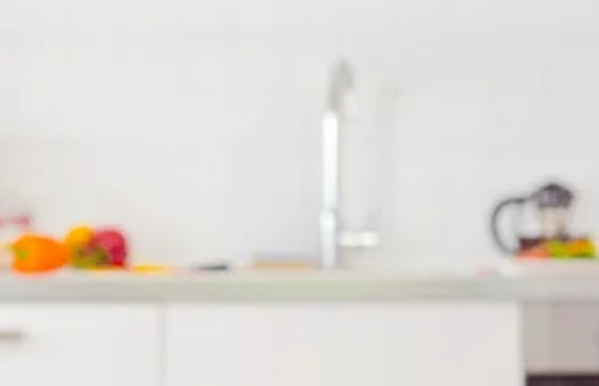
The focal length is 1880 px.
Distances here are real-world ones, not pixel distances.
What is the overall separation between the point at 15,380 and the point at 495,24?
1.38 metres

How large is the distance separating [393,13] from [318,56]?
0.18 m

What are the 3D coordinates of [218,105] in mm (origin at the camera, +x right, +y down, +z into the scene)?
(-174, -188, 4042)

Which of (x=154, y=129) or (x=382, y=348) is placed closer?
(x=382, y=348)

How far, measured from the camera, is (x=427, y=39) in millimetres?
4079

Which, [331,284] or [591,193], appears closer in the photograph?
[331,284]

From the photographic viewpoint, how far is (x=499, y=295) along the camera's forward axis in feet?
11.2

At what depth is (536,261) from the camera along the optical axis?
3.68 m

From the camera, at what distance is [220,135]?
404 centimetres

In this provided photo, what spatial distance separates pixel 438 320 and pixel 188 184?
824 millimetres

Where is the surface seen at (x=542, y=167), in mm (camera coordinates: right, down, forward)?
(522, -55, 4086)

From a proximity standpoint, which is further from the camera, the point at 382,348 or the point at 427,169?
the point at 427,169

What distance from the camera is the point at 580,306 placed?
3445mm

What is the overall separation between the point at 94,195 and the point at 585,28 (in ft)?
3.65

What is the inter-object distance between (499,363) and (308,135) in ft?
2.74

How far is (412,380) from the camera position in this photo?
3402mm

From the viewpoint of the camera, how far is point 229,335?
3.39m

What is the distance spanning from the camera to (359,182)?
4055 mm

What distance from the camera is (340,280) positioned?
11.1 ft

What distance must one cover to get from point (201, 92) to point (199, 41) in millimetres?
110

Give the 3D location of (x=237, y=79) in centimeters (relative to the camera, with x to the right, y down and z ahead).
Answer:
(-13, -24, 405)
